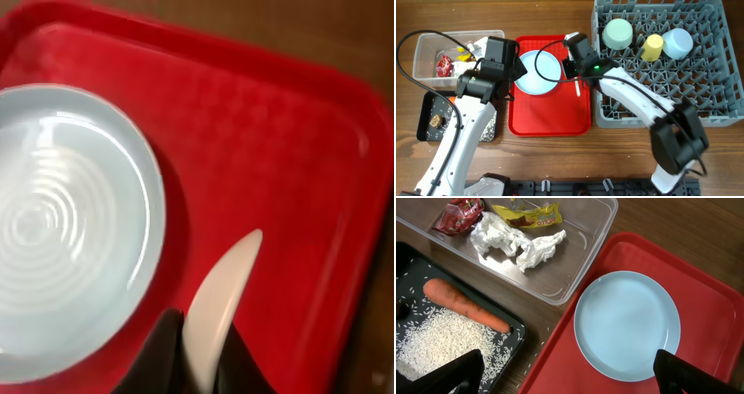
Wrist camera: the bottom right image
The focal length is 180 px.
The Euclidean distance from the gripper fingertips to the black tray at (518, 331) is 227 millimeters.
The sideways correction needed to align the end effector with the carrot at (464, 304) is 170 millimeters to the left.
